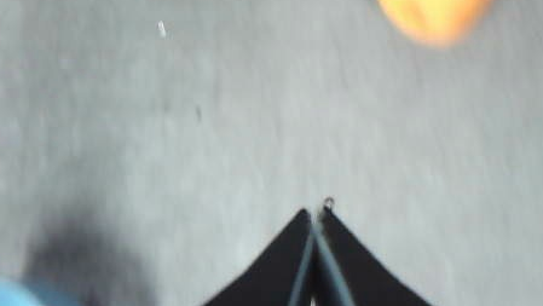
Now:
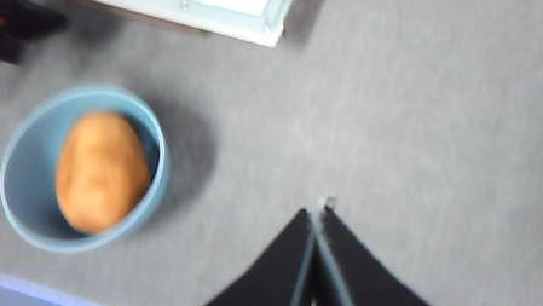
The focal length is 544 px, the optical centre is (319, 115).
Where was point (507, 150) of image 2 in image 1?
[523, 253]
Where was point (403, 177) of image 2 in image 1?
hidden
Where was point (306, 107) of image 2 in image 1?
[246, 220]
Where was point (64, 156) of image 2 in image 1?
out of view
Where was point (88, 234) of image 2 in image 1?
out of view
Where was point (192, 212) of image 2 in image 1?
out of view
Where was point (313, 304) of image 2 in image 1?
on the gripper
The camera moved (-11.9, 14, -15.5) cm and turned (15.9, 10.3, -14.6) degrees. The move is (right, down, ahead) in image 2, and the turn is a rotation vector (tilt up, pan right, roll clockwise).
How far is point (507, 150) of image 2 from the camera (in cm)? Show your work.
In image 1: (523, 253)
Lens distortion: small
Without the rotation = (523, 253) rotated by (-15.9, -10.3, 14.6) degrees = (373, 459)
Parallax in y = 459 - 150 = 309 px
Pixels from centre = 459 - 115 = 344 px
Depth = (focal length * move down - pixels from centre * move ahead) / parallax = (544 * 14 - 344 * (-15.5)) / 309 = (7616 - (-5332)) / 309 = 12948 / 309 = 41.9 cm
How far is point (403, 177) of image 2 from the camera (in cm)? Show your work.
In image 1: hidden, so can't triangulate
Estimated depth ≈ 42.2 cm
